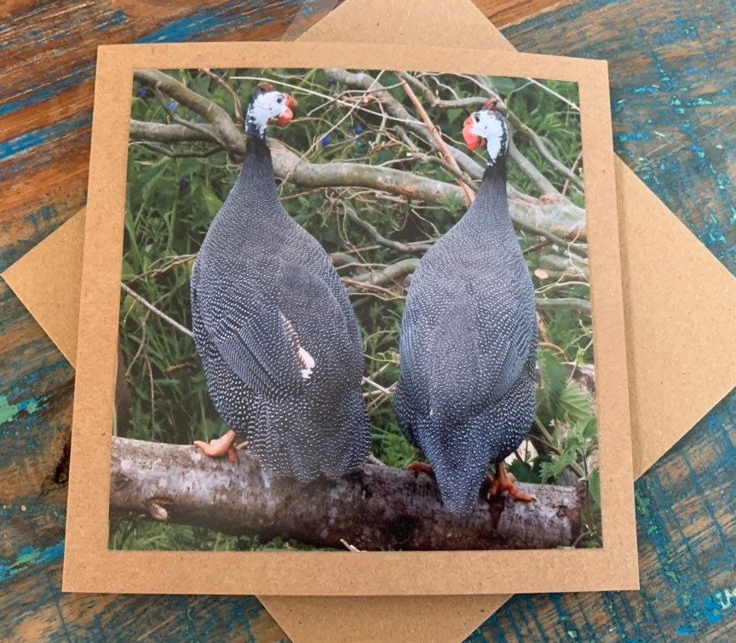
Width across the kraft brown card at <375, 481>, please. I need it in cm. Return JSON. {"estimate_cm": 17.0}
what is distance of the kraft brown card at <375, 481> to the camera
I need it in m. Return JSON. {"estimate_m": 0.306}
